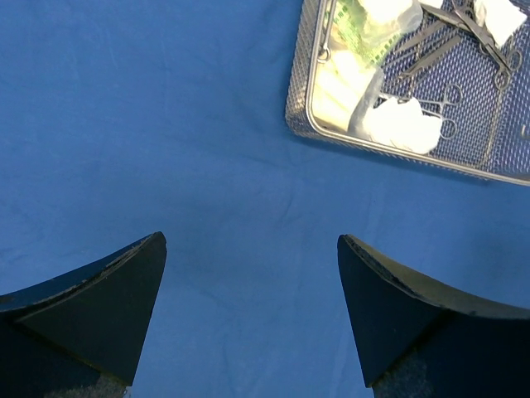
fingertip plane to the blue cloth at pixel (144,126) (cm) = 18
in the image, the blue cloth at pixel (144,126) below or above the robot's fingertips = above
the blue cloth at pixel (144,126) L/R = left
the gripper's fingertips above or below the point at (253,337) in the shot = above
